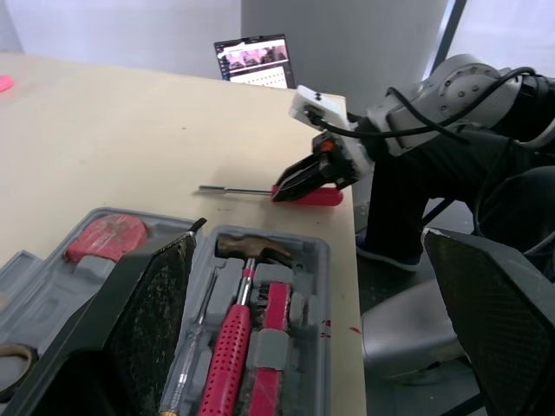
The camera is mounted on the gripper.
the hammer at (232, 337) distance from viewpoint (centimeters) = 24.5
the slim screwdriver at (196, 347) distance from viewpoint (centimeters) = 24.1
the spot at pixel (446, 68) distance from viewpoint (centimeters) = 30.5
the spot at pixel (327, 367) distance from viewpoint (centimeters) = 23.6
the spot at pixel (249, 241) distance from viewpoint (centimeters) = 32.4
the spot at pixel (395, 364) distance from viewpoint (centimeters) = 41.3
